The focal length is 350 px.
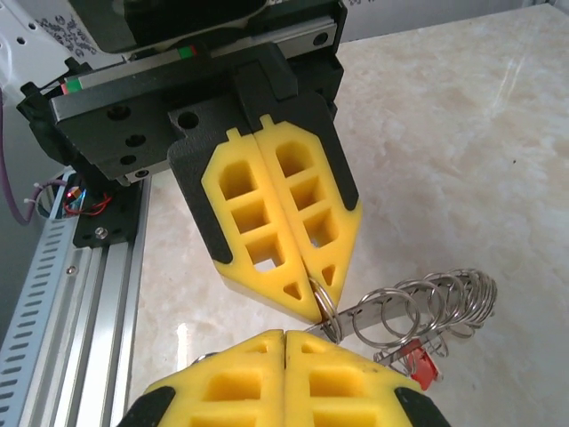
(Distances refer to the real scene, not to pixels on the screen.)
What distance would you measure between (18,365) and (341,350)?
367 mm

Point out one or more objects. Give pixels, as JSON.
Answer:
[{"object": "red key", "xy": [423, 369]}]

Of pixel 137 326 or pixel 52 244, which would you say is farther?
pixel 52 244

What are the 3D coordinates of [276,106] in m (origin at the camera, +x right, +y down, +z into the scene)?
(-0.003, -0.034, 0.108)

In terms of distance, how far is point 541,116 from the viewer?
0.44 meters

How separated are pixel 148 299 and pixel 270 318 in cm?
12.6

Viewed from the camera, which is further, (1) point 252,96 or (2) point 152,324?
(2) point 152,324

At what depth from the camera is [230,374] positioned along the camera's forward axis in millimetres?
70

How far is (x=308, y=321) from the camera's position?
11.2cm

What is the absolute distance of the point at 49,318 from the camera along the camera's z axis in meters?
0.34

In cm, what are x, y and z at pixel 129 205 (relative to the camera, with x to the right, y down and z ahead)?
(-18.5, -1.4, 41.5)

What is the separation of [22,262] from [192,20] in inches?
16.27

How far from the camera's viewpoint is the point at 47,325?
33.9 centimetres

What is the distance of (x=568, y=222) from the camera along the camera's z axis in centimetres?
34.5

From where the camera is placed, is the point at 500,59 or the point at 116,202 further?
the point at 500,59

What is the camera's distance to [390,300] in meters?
0.13

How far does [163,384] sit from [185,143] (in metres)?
0.07

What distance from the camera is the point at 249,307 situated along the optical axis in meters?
0.33
